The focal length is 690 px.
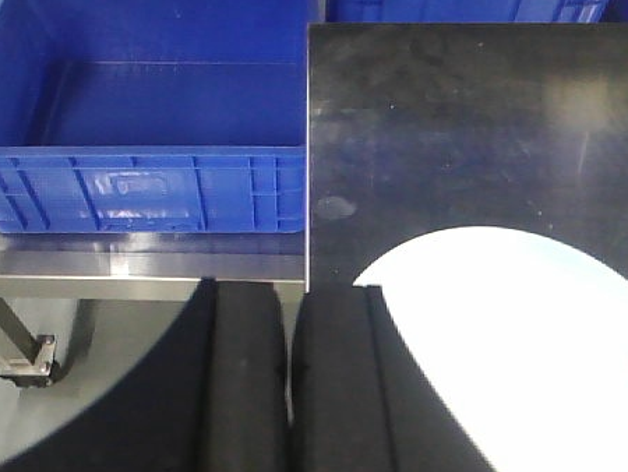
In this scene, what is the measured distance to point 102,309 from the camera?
4.209 ft

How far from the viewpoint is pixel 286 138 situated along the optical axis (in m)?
0.98

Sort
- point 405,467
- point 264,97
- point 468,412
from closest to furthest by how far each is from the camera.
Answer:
point 405,467 → point 468,412 → point 264,97

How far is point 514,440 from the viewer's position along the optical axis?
352 mm

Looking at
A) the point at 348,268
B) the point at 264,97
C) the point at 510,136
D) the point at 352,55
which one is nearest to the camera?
the point at 348,268

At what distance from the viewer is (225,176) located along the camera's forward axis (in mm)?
794

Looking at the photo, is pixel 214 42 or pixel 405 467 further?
pixel 214 42

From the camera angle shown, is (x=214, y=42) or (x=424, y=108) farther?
(x=214, y=42)

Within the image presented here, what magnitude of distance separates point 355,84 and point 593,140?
0.16m

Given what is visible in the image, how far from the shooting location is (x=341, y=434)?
0.269 ft

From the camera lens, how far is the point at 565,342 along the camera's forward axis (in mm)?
381

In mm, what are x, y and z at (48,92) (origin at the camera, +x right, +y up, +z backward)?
(-397, 213, -1003)

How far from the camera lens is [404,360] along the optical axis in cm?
9.6

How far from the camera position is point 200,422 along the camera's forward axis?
82 millimetres

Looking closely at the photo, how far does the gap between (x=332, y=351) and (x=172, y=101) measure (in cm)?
96.5

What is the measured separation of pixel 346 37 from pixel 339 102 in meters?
0.07

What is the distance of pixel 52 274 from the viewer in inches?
33.59

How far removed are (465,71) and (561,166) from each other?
0.10m

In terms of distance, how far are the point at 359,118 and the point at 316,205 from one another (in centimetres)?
7.8

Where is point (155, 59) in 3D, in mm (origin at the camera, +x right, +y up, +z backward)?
(-246, 274, -1049)

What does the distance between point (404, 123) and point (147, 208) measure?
473mm

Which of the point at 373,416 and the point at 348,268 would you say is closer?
the point at 373,416

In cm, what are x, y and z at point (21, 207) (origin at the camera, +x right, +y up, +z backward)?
(-36.3, 3.5, -84.2)
